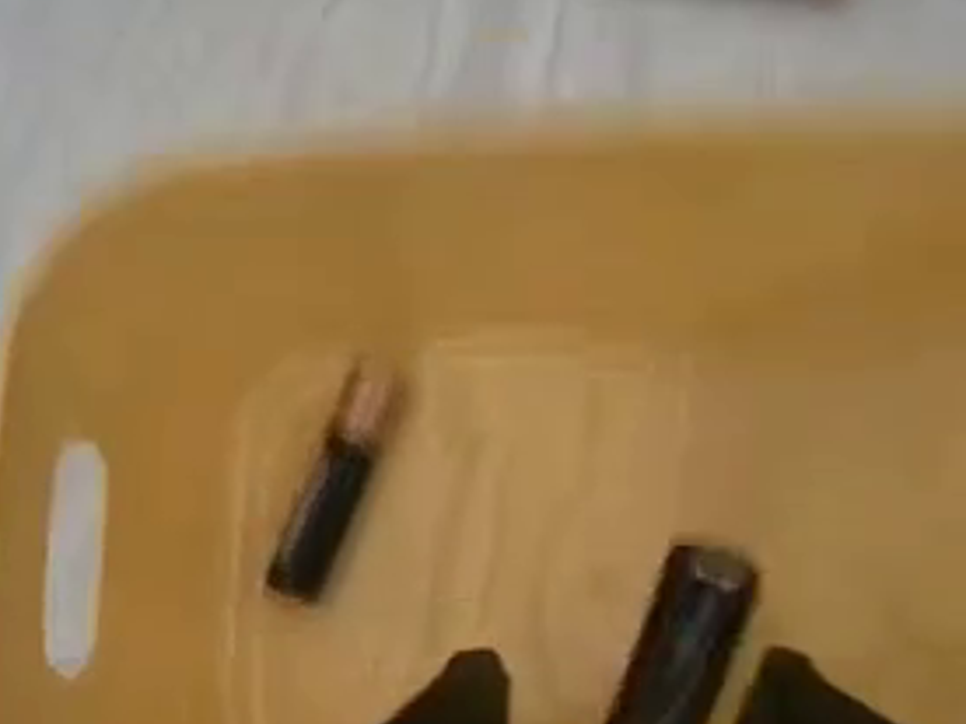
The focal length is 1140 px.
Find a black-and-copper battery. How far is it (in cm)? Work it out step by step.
Location: (708, 578)
Edges: (621, 687), (710, 720)
Apparent size = √((710 - 621)² + (720 - 687)²) = 95 px
Real size ≈ 1.4 cm
Depth = focal length · real size / apparent size = 1140 · 1.4 / 95 = 16.8 cm
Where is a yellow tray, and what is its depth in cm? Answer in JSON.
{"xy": [834, 341], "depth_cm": 18.5}
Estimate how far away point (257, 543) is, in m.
0.196
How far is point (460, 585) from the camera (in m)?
0.192
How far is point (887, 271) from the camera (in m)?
0.157
